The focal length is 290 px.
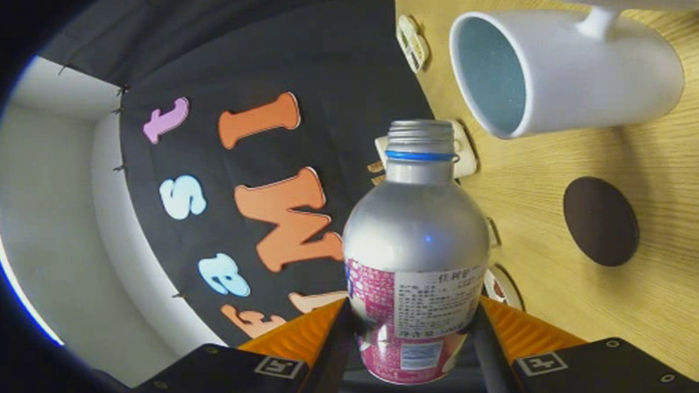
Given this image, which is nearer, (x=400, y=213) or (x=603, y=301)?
(x=400, y=213)

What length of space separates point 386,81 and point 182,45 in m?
0.71

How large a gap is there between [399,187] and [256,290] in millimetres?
985

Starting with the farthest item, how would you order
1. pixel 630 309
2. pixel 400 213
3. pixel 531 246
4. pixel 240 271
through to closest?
pixel 240 271
pixel 531 246
pixel 630 309
pixel 400 213

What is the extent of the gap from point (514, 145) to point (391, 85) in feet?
1.66

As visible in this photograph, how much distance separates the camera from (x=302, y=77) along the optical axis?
755 millimetres

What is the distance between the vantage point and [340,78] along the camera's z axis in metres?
0.75

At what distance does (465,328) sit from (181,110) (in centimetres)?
101.4

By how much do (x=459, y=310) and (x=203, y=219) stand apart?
95.7 cm

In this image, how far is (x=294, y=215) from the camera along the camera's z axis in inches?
33.60

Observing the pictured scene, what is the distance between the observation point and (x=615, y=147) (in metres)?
0.15

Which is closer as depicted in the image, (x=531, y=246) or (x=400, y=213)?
(x=400, y=213)

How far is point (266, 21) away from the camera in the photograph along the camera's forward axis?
71.3cm

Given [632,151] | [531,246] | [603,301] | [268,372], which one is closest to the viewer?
[268,372]

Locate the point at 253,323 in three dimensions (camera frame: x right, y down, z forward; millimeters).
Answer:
(-396, 557, 995)

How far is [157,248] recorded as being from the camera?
957mm

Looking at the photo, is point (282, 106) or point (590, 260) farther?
point (282, 106)

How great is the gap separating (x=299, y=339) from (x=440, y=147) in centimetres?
10.2

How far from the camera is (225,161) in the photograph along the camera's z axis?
2.745 ft

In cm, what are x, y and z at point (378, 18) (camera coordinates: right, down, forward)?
(5.7, -58.5, 68.6)

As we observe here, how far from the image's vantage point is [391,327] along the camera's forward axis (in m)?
0.11

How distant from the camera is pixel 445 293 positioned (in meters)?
0.10

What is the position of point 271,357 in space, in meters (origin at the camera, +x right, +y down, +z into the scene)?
(-0.029, 0.061, 0.081)
